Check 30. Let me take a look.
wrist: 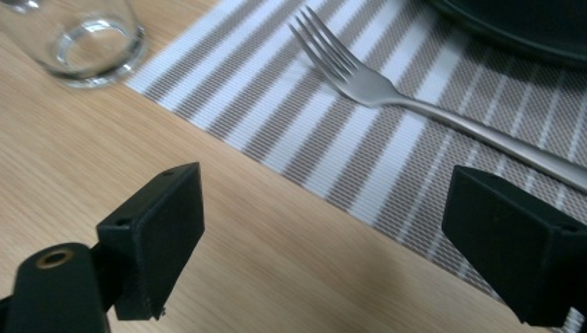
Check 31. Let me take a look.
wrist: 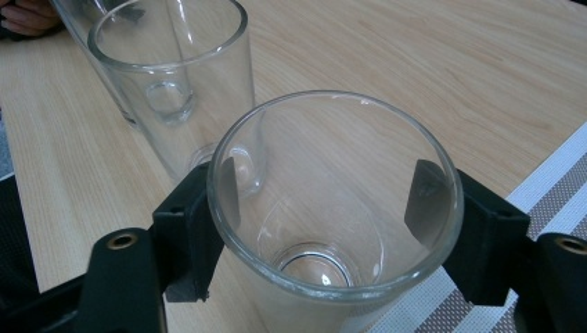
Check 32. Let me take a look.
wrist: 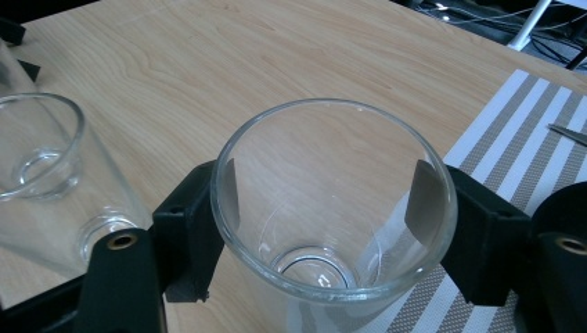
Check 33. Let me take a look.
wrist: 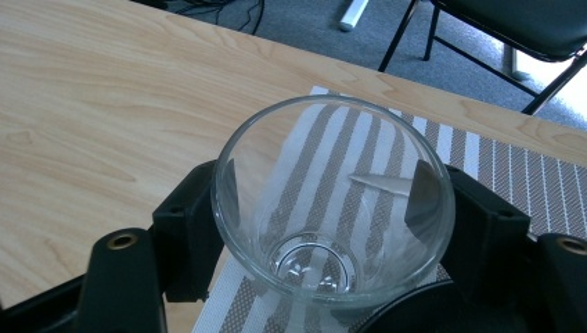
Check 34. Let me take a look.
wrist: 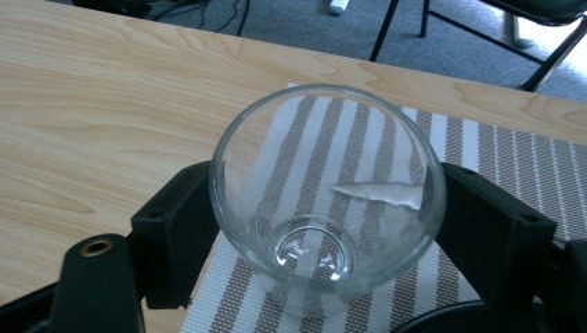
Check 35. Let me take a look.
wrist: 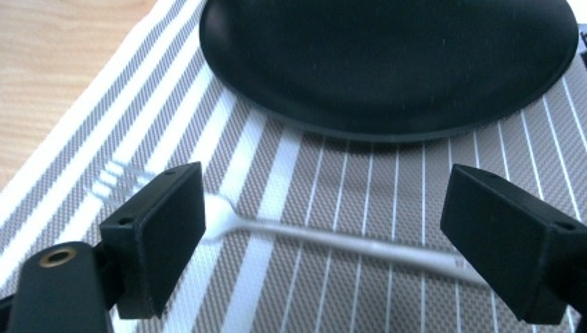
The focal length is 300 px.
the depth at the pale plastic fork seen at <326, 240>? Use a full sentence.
The pale plastic fork seen at <326, 240> sits 12.7 centimeters from the camera.

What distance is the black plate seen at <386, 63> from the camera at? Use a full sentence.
By my estimate, the black plate seen at <386, 63> is 18.1 centimeters from the camera.

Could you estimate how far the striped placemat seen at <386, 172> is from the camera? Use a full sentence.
The camera sees the striped placemat seen at <386, 172> at a depth of 14.5 centimeters.

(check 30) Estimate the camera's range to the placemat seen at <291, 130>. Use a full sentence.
The placemat seen at <291, 130> lies at roughly 14.5 centimeters from the camera.

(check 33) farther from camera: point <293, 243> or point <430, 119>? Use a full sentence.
Of point <293, 243> and point <430, 119>, the one sitting further away is point <430, 119>.

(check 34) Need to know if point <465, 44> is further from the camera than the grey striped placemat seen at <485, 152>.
yes

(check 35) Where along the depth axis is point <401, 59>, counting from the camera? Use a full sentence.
The image puts point <401, 59> at a depth of 18.1 centimeters.

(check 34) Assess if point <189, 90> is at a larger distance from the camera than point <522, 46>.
no

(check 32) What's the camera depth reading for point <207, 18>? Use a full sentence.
Point <207, 18> is at a depth of 41.7 centimeters.

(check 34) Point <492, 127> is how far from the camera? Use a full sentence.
Point <492, 127> appears at a camera distance of 22.3 centimeters.

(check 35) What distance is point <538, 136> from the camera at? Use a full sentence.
The distance between the lens and point <538, 136> is 14.9 centimeters.

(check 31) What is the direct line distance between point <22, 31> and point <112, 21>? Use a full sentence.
The direct distance between point <22, 31> and point <112, 21> works out to 27.0 centimeters.

